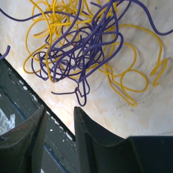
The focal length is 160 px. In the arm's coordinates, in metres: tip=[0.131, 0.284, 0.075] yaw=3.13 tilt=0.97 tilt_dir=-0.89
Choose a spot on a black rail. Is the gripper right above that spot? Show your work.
Black rail: pixel (20, 90)
Spot straight below the gripper: (96, 96)
Gap right in the picture ~ -0.175 m
Gap up in the picture ~ -0.016 m, ignoring height (the point only appears above the landing spot because of the viewpoint)
Picture right, in the arm's axes = (cos(yaw), sin(yaw)) = (cos(3.13), sin(3.13)) = (-1.000, 0.012)
Picture up, in the arm's axes = (-sin(yaw), cos(yaw)) = (-0.012, -1.000)
Move = gap right * picture right + gap up * picture up = -0.175 * (-1.000, 0.012) + (-0.016) * (-0.012, -1.000) = (0.175, 0.014) m
Target = tip + move = (0.131, 0.284) + (0.175, 0.014) = (0.306, 0.298) m
Distance to move = sqrt(0.175**2 + 0.014**2) = 0.176 m
Lined up (within 0.02 m)? 0.176 >= 0.02, so no
